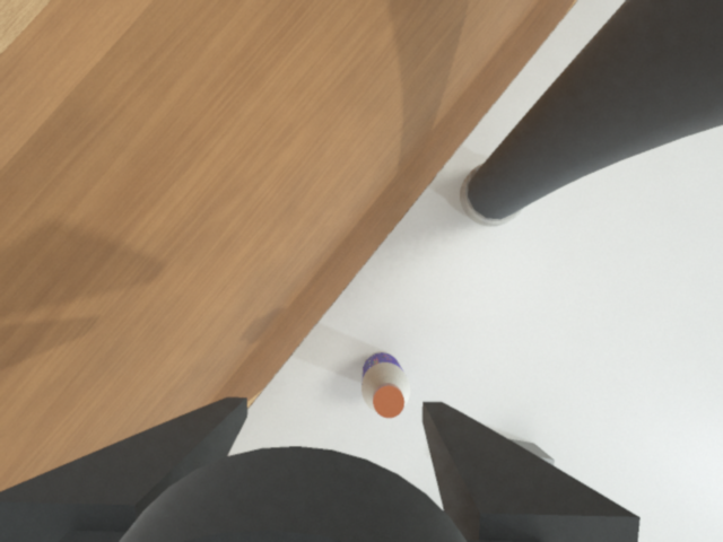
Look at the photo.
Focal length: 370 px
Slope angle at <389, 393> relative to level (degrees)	1 degree
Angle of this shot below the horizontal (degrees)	85 degrees
